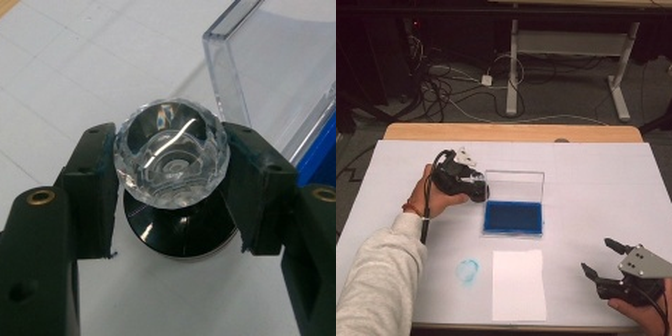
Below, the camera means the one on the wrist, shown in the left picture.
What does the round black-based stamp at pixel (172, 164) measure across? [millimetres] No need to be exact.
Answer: 31 millimeters.
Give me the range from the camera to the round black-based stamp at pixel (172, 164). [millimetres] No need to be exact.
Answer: 94 millimeters.
